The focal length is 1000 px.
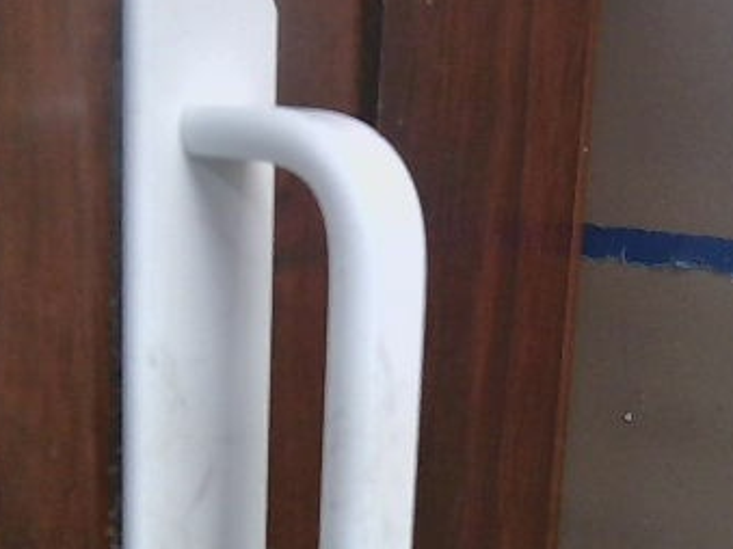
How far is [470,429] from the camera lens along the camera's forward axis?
8.98 inches

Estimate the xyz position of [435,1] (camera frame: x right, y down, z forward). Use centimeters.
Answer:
(1.3, -5.2, 19.4)

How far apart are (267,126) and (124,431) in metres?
0.045

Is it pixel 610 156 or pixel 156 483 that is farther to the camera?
pixel 610 156

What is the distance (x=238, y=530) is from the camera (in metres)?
0.150

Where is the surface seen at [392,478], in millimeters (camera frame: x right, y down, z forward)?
(3, 26, 129)

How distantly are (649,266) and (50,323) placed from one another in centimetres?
18.5

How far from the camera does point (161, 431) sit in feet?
0.449

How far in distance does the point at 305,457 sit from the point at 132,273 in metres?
0.056

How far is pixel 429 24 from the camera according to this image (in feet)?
0.634

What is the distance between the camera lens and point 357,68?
0.175m

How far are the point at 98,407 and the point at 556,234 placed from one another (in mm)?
153

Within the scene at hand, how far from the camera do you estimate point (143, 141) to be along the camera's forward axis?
130mm

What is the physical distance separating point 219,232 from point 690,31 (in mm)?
168

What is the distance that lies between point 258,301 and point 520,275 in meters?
0.107

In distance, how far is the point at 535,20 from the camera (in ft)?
0.768

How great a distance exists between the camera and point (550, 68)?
244 mm

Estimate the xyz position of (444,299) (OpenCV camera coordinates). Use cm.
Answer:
(1.6, 0.5, 21.1)

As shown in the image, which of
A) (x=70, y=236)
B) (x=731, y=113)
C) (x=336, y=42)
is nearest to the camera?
(x=70, y=236)

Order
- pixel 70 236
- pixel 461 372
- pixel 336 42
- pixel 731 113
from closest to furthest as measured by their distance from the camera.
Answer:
pixel 70 236
pixel 336 42
pixel 461 372
pixel 731 113

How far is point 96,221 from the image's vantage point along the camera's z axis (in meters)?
0.129

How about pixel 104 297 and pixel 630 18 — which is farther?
pixel 630 18

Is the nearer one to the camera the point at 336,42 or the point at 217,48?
the point at 217,48
